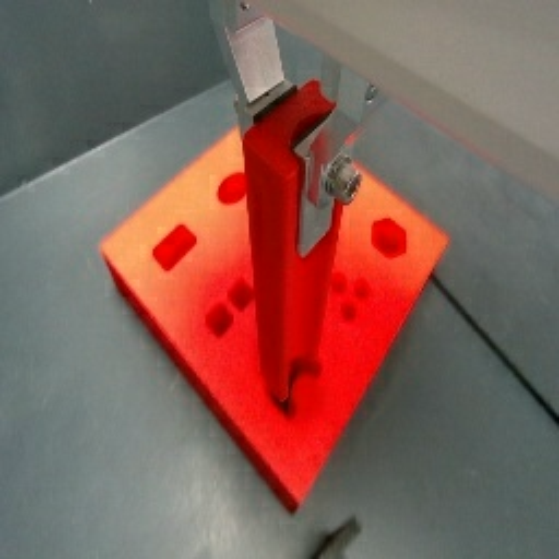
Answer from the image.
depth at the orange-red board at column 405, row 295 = 29.2 cm
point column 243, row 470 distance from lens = 27.2 cm
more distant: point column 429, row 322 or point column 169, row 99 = point column 169, row 99
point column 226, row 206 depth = 32.5 cm
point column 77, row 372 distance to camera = 29.9 cm
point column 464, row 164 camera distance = 34.0 cm
